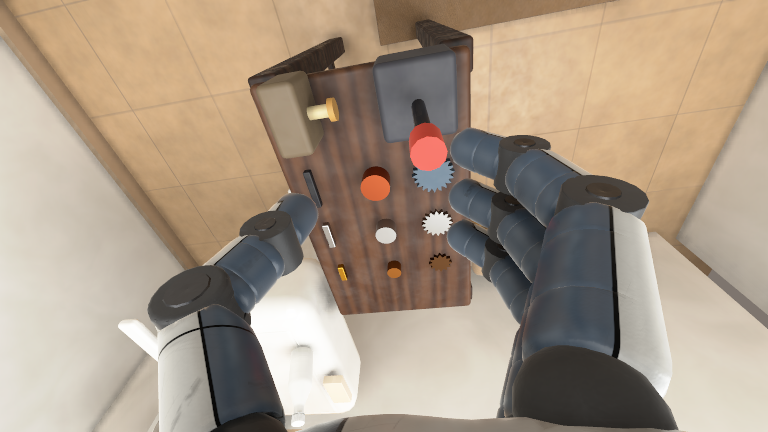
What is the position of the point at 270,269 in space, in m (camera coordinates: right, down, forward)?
(-0.040, 0.019, 0.103)

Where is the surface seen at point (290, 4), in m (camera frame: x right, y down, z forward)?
(-0.367, -0.831, 1.154)

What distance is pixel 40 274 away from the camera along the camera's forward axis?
121.9 cm

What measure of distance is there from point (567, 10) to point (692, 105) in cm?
75.9

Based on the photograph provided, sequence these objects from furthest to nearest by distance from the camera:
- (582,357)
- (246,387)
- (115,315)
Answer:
(115,315) → (246,387) → (582,357)

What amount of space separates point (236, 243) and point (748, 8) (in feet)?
6.30

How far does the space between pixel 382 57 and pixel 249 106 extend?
1156mm

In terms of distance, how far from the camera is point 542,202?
0.08 metres

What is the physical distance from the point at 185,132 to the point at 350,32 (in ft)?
3.15

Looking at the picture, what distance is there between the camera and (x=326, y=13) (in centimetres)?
116.6

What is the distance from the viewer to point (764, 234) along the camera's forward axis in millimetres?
1289

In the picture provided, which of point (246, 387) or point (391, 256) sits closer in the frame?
point (246, 387)

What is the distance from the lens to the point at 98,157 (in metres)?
1.48

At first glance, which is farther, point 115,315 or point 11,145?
point 115,315

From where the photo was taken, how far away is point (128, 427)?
1318 mm

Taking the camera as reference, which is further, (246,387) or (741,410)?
(741,410)

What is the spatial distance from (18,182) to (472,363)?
2.02 meters

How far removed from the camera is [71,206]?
1.35m

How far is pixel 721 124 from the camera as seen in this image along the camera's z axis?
1.36m

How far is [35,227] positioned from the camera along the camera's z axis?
122.0 cm

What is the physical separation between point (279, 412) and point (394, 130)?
0.44m

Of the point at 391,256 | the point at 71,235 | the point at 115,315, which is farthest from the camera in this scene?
the point at 115,315

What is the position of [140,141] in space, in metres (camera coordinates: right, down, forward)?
(-1.253, -0.383, 1.511)
